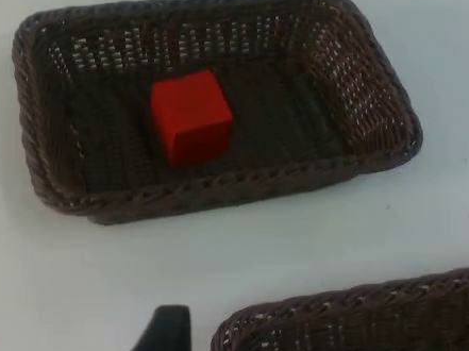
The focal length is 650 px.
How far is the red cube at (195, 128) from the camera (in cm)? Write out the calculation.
Real size ≈ 6.8 cm
Edge pixels: (183, 77), (203, 161)
Apparent size = √((203 - 183)² + (161 - 77)²) = 86 px
Depth = focal length × real size / apparent size = 650 × 6.8 / 86 = 51.4 cm
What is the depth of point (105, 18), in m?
0.532
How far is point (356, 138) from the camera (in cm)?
54.9
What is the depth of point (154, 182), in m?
0.510
